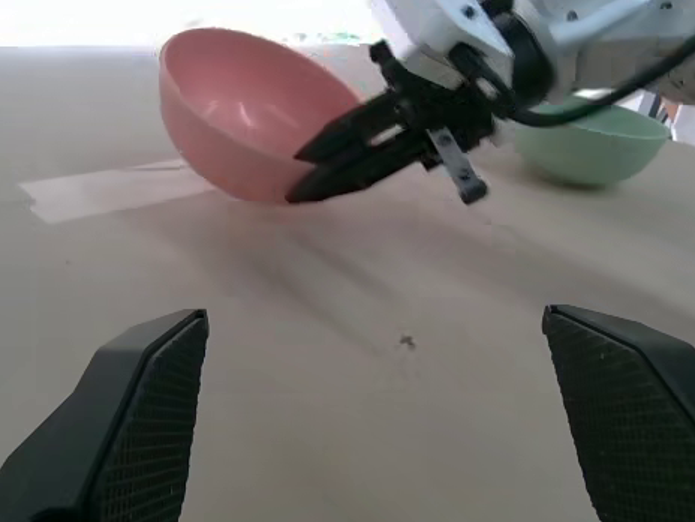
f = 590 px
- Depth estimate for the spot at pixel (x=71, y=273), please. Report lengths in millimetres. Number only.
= 282
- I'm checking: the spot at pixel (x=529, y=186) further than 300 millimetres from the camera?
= Yes
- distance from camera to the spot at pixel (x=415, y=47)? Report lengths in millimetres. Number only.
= 254
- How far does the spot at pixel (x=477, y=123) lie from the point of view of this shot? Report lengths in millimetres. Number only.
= 309
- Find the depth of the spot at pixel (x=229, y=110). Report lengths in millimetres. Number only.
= 395
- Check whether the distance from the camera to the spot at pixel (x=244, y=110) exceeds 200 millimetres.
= Yes
